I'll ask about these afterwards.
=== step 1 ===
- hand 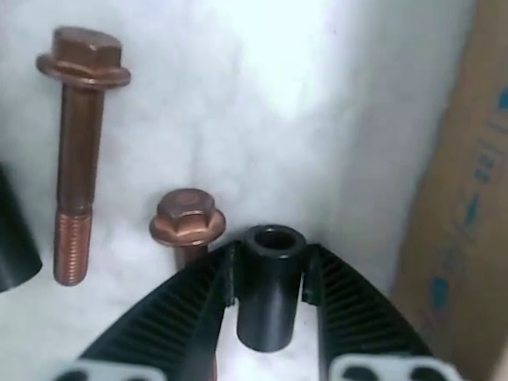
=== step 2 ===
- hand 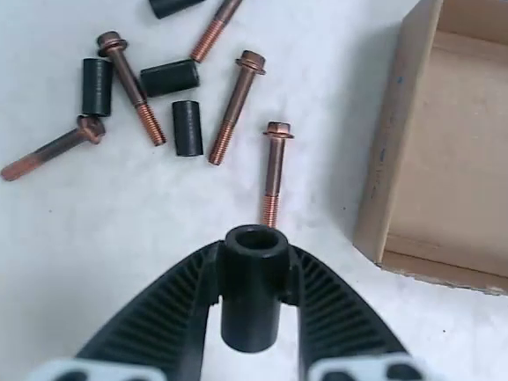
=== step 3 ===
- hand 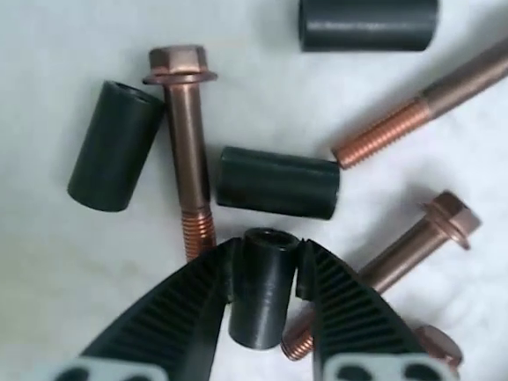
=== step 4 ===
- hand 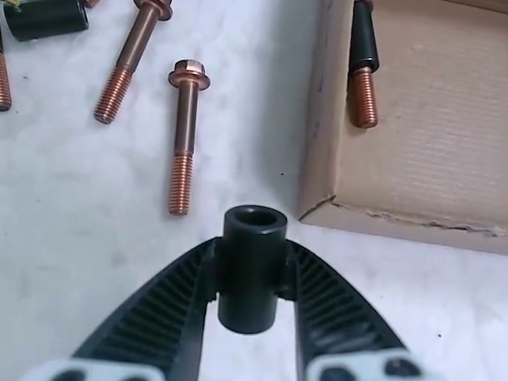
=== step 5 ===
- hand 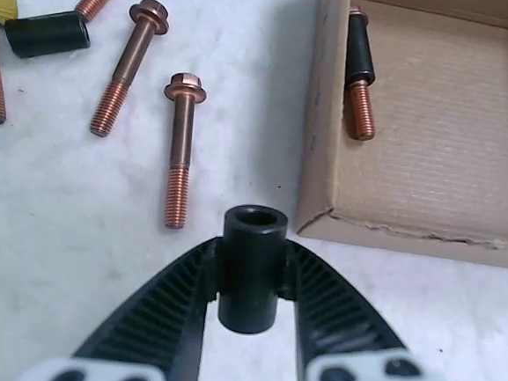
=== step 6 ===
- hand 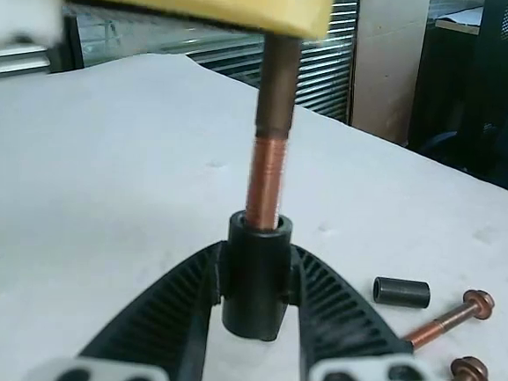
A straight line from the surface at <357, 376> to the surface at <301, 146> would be 413mm long.
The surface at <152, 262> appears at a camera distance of 299mm.
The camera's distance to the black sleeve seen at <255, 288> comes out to 120mm.
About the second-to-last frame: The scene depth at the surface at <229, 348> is 173mm.
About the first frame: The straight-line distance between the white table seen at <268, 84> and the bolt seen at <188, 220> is 39mm.
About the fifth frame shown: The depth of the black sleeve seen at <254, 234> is 114mm.
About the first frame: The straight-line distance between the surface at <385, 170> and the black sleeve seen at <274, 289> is 43mm.
